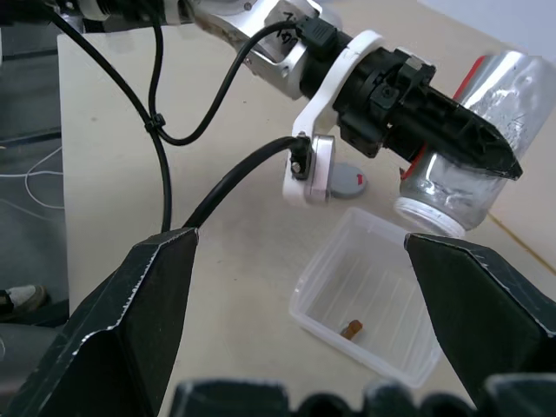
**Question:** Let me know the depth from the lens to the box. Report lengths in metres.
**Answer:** The estimated depth of the box from the camera is 0.286 m.

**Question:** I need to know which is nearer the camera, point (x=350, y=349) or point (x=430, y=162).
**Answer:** Measured from the camera, the closer of point (x=350, y=349) and point (x=430, y=162) is point (x=430, y=162).

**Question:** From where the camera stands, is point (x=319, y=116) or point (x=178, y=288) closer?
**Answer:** Checking point (x=319, y=116) against point (x=178, y=288), the one with less depth is point (x=178, y=288).

